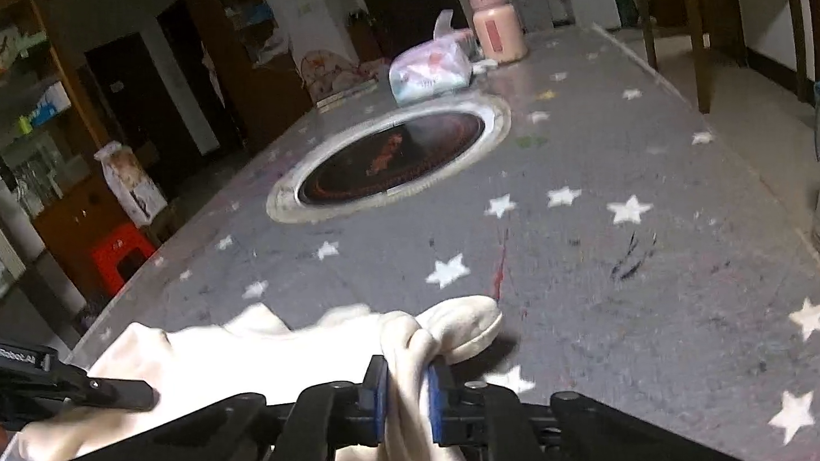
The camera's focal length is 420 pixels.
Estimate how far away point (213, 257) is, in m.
0.43
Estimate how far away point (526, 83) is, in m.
0.53
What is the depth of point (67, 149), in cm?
181.7
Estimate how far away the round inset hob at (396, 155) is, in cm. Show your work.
Actual size: about 23.4 cm
Edges: (299, 192), (483, 122)
Apparent size = sqrt((483 - 299)^2 + (192 - 122)^2) = 197 px
Distance from the camera = focal length * actual size / apparent size = 420 * 23.4 / 197 = 49.9 cm
